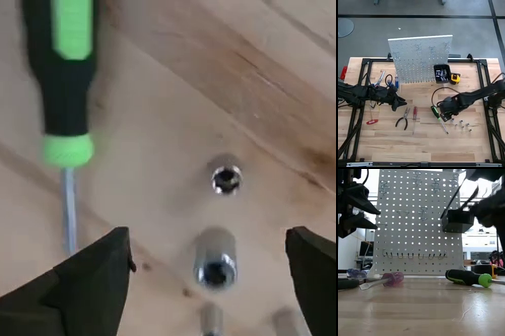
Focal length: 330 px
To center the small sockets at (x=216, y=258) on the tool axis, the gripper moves one centimetre right and three centimetres down.
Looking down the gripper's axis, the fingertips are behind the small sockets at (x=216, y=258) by three centimetres.
